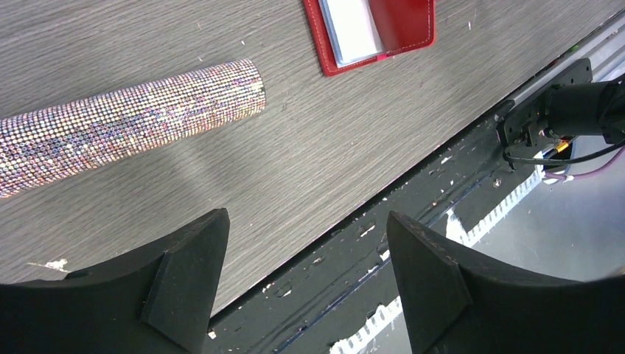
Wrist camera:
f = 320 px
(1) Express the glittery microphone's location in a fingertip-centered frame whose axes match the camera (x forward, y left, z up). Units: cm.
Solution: (1.4, 12.7, 3.8)
